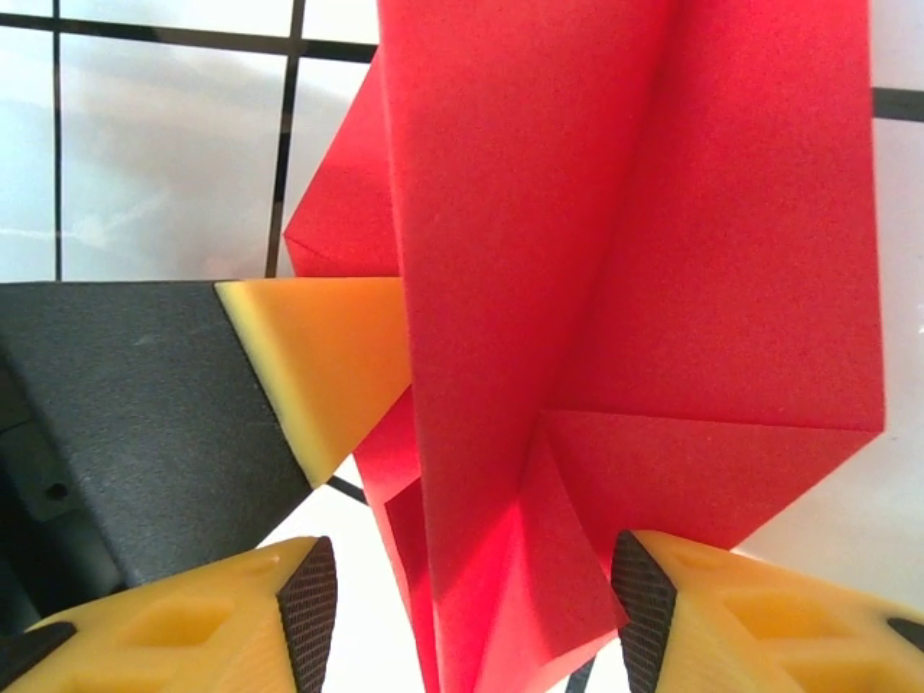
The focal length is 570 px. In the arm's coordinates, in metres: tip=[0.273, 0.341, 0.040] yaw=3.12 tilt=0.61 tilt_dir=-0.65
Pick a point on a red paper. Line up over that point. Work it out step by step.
Red paper: pixel (630, 202)
Where the gripper would land: (516, 525)
Offset right in the picture ≈ 0.021 m
Offset up in the picture ≈ 0.057 m
Picture right, in the arm's axes = (cos(yaw), sin(yaw)) = (cos(3.12), sin(3.12)) = (-1.000, 0.022)
Picture up, in the arm's axes = (-sin(yaw), cos(yaw)) = (-0.022, -1.000)
Move = offset right × picture right + offset up × picture up = 0.021 × (-1.000, 0.022) + 0.057 × (-0.022, -1.000) = (-0.022, -0.057) m
Goal = tip + move = (0.273, 0.341) + (-0.022, -0.057) = (0.251, 0.284) m
Length of the move = √((-0.022)² + (-0.057)²) = 0.061 m
Lined up to begin with (within 0.02 m)? 0.061 ≥ 0.02, so no
